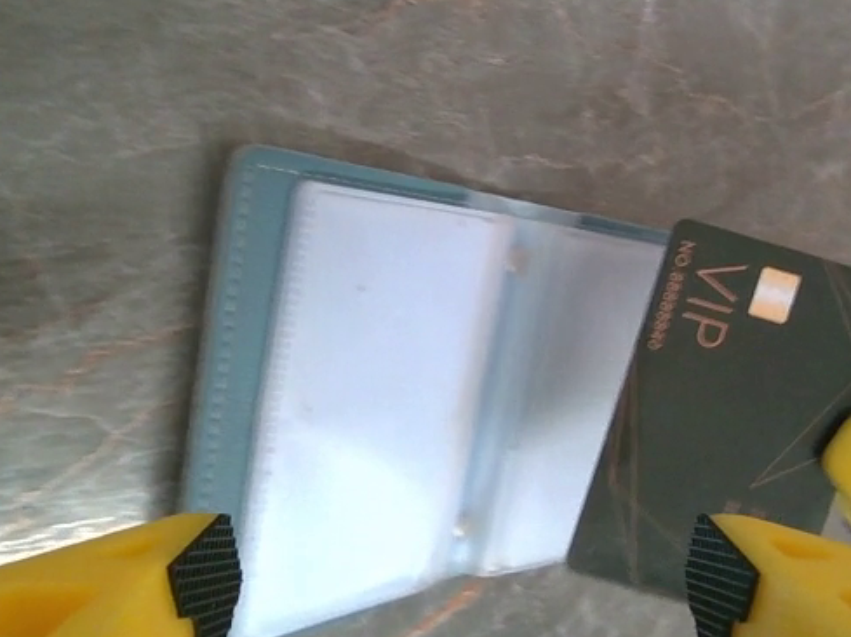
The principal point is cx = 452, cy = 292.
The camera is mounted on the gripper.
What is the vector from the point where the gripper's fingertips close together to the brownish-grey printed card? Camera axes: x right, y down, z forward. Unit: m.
(0.068, -0.025, 0.057)
